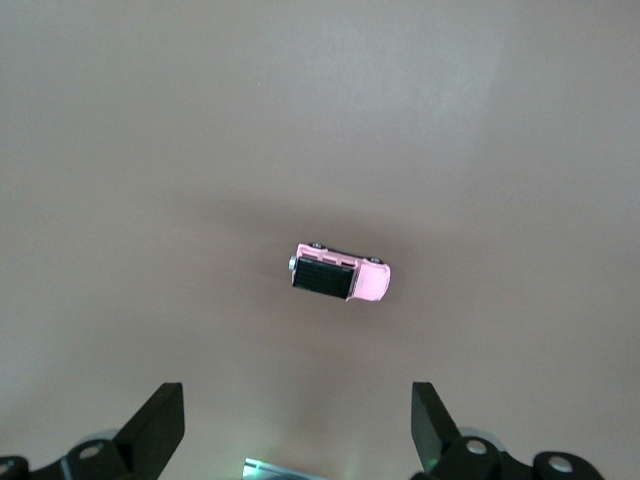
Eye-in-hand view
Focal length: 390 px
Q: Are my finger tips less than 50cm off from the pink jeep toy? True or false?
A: true
